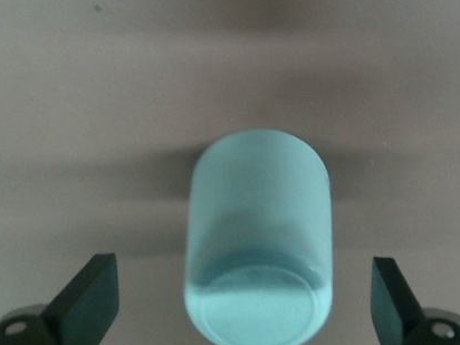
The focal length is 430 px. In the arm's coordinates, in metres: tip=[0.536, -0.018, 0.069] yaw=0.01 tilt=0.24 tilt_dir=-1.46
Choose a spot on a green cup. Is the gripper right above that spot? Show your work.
Green cup: at (260, 252)
Spot straight below the gripper: (249, 267)
Error right in the picture: about 0.005 m
Error up in the picture: about 0.011 m
Picture right, in the arm's axes = (cos(yaw), sin(yaw)) = (cos(0.01), sin(0.01)) = (1.000, 0.010)
Picture up, in the arm's axes = (-sin(yaw), cos(yaw)) = (-0.010, 1.000)
Move = error right * picture right + error up * picture up = 0.005 * (1.000, 0.010) + 0.011 * (-0.010, 1.000) = (0.005, 0.011) m
Goal = tip + move = (0.536, -0.018) + (0.005, 0.011) = (0.541, -0.007) m
Length of the move = sqrt(0.005^2 + 0.011^2) = 0.012 m
Lined up (within 0.02 m)? 0.012 < 0.02, so yes
